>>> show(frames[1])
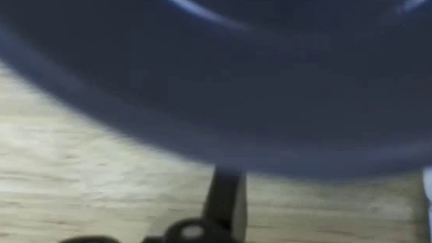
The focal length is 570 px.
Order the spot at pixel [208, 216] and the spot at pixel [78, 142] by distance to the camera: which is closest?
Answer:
spot at pixel [208, 216]
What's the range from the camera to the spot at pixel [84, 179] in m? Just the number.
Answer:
0.201
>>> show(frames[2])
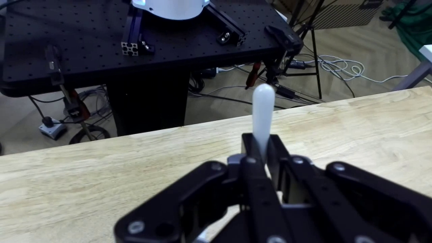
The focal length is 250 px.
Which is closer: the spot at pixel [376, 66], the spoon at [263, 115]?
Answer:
spoon at [263, 115]
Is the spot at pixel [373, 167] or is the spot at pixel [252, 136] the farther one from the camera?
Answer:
spot at pixel [373, 167]
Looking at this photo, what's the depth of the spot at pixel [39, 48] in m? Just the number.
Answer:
0.477
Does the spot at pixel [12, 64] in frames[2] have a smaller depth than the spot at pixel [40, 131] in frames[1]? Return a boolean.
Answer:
false
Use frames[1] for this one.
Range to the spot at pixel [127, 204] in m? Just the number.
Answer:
0.203
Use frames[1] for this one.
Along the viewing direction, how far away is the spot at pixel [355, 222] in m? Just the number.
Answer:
0.196
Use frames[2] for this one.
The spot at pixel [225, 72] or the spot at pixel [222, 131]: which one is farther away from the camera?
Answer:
spot at pixel [225, 72]
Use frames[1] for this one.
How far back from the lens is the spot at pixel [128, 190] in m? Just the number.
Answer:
0.201
